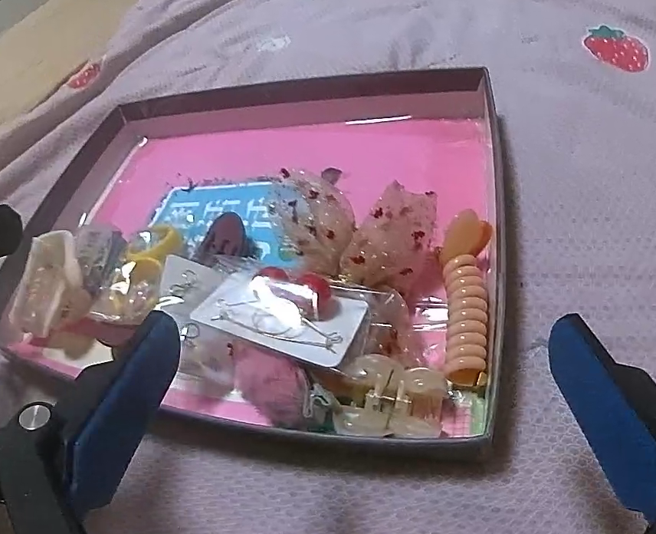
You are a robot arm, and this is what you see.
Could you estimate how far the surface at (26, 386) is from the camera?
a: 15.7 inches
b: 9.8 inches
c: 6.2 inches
b
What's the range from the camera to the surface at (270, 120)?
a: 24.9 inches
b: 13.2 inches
b
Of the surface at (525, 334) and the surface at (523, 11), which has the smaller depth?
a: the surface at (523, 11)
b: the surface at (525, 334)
b
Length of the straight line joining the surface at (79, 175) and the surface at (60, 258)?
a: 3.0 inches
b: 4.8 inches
b
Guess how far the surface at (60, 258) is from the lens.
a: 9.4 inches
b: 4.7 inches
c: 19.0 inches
a
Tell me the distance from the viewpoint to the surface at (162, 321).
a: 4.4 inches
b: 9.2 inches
a
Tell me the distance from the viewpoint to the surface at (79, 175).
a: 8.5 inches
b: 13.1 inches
b
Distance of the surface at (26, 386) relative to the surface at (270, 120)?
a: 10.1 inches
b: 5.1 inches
a
